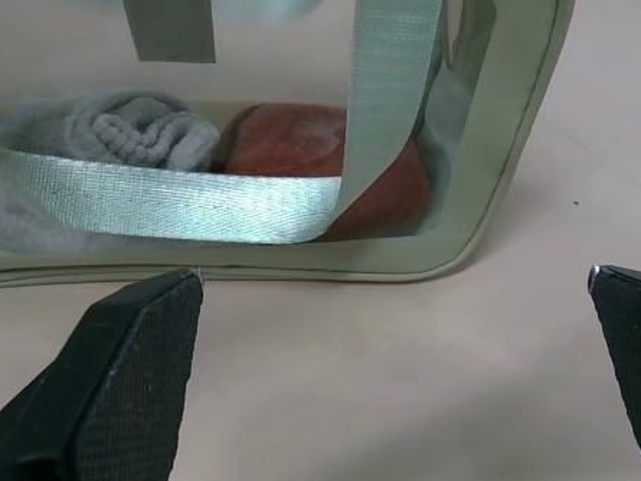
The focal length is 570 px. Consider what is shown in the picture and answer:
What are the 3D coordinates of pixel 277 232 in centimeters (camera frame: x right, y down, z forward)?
(-1.5, -0.3, 20.5)

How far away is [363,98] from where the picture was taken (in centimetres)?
16.7

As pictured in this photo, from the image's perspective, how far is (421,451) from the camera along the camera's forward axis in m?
0.190

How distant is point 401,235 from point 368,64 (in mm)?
90

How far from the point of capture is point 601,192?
278 millimetres

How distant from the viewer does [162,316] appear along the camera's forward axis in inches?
3.22

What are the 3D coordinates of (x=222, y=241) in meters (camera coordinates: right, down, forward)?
(-0.038, 0.000, 0.224)

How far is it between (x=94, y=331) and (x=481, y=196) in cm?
17.0

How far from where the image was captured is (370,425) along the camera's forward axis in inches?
7.75

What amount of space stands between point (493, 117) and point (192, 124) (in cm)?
12.1

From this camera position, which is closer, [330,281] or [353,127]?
[353,127]

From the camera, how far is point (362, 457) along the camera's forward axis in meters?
0.189

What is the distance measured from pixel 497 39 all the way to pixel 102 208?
5.59 inches

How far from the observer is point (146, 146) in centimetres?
22.2

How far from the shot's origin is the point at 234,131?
0.803ft

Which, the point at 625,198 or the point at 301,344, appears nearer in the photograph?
the point at 301,344

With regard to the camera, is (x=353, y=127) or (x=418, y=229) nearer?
(x=353, y=127)

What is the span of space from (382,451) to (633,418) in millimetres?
115

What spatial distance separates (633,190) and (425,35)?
0.600ft

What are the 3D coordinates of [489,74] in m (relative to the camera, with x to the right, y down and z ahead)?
(0.055, -0.054, 0.180)

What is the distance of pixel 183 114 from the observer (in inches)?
9.49
